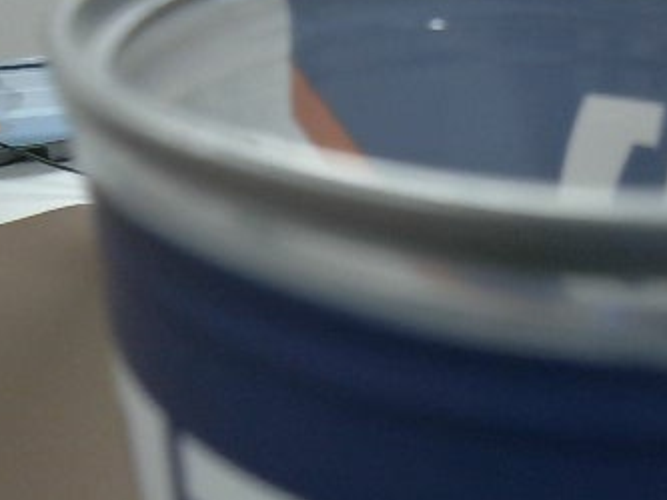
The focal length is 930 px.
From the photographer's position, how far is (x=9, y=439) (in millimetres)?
355

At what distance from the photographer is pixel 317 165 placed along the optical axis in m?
0.14

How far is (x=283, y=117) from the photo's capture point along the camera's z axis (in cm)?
20.9

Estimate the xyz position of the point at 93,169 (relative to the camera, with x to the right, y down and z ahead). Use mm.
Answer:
(-43, -14, 171)

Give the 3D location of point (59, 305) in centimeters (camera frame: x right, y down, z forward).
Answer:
(-12.7, 2.6, 43.8)

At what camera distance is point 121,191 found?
0.16 metres

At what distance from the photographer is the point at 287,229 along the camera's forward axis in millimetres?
143

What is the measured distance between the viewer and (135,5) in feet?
0.75

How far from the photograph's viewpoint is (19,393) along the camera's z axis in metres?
0.38

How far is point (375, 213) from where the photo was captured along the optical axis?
0.14m

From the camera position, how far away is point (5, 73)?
0.99 m

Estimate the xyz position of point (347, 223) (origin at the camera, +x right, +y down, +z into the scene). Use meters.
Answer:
(0.002, -0.004, 0.144)
